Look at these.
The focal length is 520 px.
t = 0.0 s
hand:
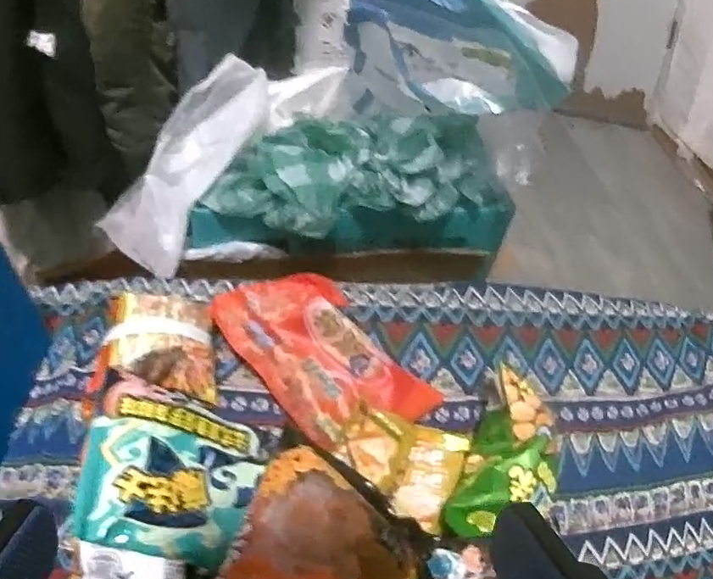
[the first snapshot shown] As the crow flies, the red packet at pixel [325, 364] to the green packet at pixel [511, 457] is 0.139 m.
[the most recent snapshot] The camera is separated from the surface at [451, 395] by 0.370 m.
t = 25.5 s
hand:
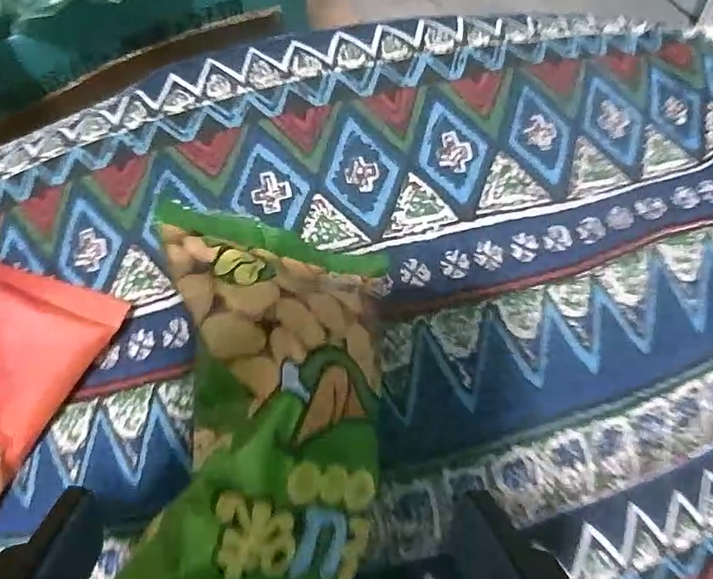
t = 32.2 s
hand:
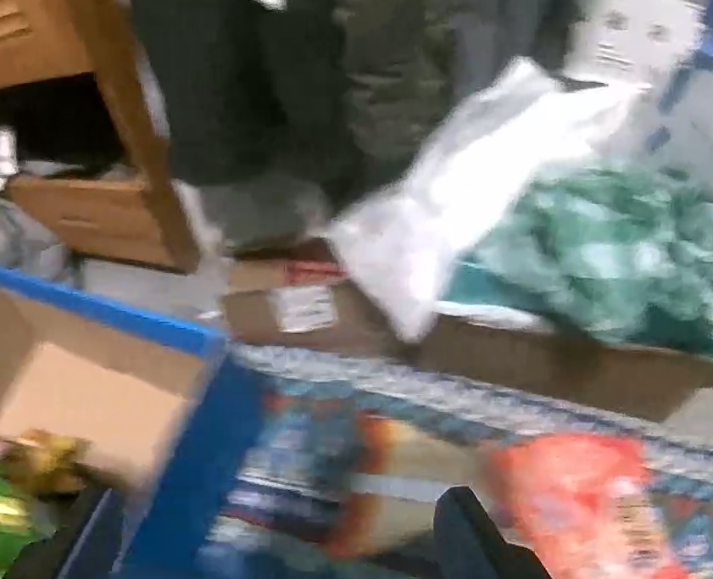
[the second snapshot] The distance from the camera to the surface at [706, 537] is 0.124 m.
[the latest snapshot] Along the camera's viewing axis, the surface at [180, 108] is 0.473 m out.
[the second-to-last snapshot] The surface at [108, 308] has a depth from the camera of 0.148 m.
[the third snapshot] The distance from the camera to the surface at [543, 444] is 0.264 m.
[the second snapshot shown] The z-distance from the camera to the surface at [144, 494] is 0.131 m.
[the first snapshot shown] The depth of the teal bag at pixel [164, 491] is 0.232 m.
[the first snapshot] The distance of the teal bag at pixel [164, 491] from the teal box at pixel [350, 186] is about 0.341 m.
